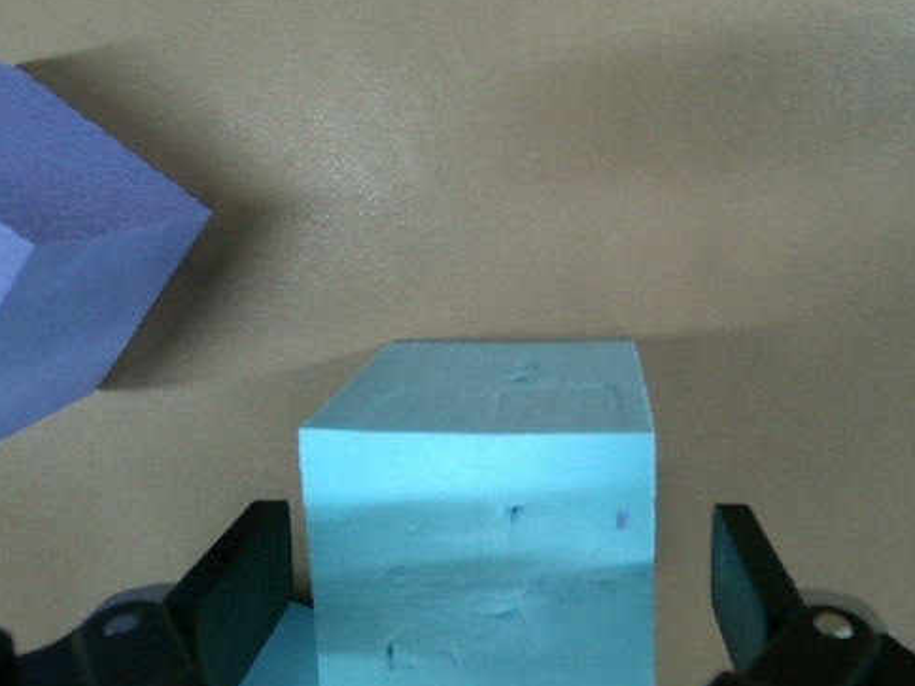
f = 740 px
Operator: For someone standing across from the camera and looking straight back at it, is the light blue block at 479,473 to the right or left of the purple block at 63,233?
Robot: left
Operator: Quick one: tapping the light blue block at 479,473 to move it nearer the purple block at 63,233. right or left side, as seen in the image?
Robot: right
Operator: Rotating the picture 90 degrees counterclockwise, which would sit farther right, the purple block at 63,233 or the light blue block at 479,473?
Robot: the light blue block
